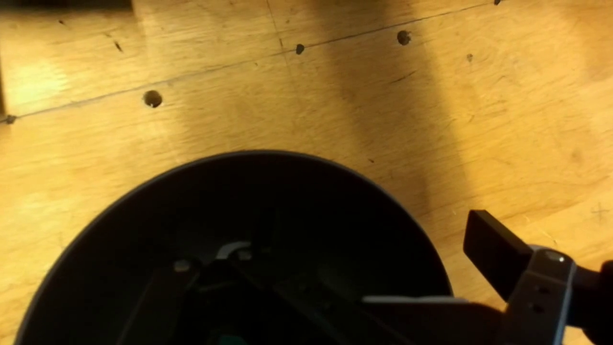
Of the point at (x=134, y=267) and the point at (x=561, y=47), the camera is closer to the point at (x=134, y=267).
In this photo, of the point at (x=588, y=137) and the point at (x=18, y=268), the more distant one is the point at (x=588, y=137).
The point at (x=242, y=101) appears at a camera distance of 21cm.
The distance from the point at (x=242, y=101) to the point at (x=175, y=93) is 4cm.
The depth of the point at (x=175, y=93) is 20cm.
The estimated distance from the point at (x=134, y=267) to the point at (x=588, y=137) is 30cm.
